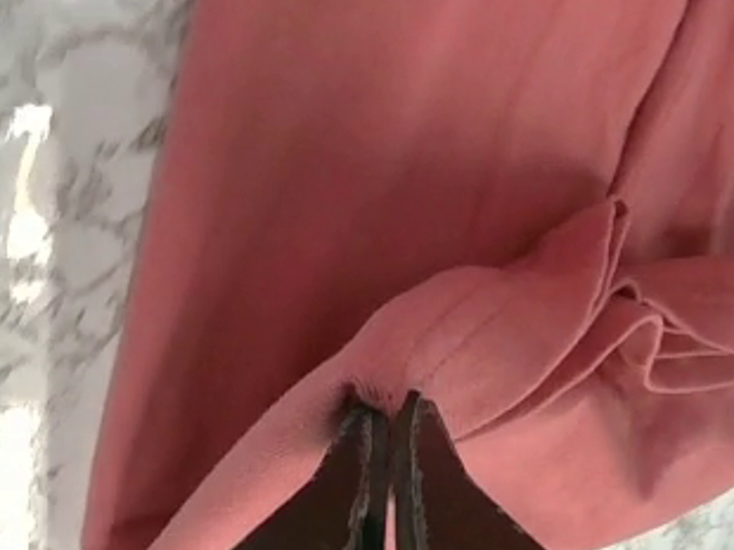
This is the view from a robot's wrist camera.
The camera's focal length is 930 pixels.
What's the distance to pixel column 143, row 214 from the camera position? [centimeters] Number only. 19.1
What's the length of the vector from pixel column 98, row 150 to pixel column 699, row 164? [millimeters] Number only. 172
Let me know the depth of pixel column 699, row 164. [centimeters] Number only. 26.6
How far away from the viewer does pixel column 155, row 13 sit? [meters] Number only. 0.169
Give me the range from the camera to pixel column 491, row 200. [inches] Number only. 9.1
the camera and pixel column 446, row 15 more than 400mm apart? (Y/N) N.
